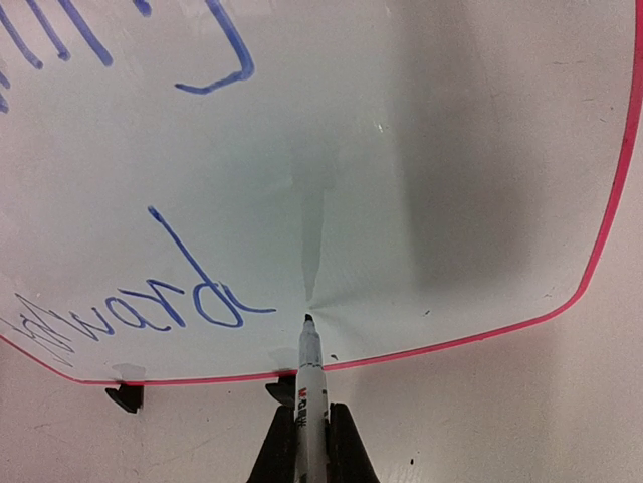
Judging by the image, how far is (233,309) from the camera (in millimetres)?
151

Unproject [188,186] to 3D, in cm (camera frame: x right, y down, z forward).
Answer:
(-3.9, -1.8, 10.2)

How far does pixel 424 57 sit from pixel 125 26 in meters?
0.07

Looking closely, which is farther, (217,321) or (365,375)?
(365,375)

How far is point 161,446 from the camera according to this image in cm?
23.1

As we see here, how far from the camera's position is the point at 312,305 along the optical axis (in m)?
0.15

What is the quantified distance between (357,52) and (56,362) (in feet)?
1.06

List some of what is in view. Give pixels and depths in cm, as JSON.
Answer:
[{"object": "white marker", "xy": [309, 367], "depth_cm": 10.9}, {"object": "whiteboard", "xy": [452, 151], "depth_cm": 9.2}]

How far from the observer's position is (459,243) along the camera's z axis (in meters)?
0.12

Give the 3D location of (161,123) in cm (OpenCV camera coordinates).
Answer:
(-4.2, -3.3, 8.6)

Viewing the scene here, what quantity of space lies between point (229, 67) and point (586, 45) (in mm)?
96

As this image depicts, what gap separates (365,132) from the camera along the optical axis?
8.9 cm

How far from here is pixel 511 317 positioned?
0.513ft

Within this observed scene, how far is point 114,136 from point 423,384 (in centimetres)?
19.9

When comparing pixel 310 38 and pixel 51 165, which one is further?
pixel 51 165

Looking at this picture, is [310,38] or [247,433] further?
[247,433]

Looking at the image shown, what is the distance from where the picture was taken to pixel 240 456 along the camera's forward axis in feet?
0.68

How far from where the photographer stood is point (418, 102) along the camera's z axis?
81 millimetres
